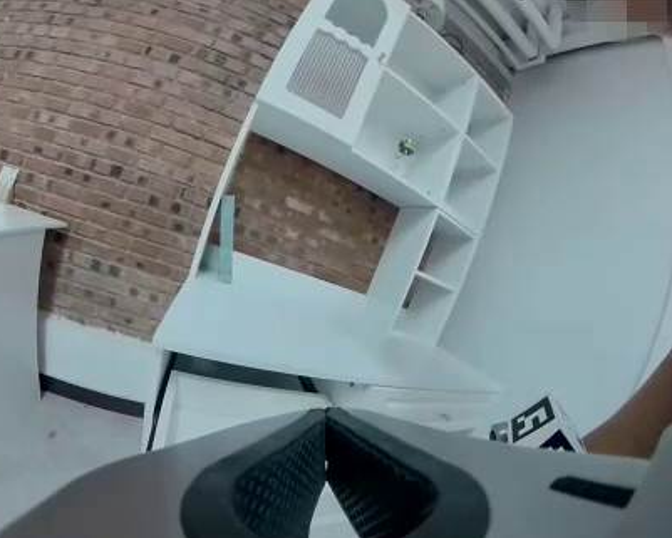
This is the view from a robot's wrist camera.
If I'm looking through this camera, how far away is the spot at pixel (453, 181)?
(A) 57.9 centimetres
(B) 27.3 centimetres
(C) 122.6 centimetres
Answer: C
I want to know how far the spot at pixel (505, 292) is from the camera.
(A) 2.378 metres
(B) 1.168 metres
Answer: B
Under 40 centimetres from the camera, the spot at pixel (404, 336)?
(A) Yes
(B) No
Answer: B
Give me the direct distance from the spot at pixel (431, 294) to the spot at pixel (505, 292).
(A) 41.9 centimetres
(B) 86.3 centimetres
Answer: A
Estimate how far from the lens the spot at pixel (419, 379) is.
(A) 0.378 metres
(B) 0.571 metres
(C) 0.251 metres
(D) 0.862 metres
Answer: B
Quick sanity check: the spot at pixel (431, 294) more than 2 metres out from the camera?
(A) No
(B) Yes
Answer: A
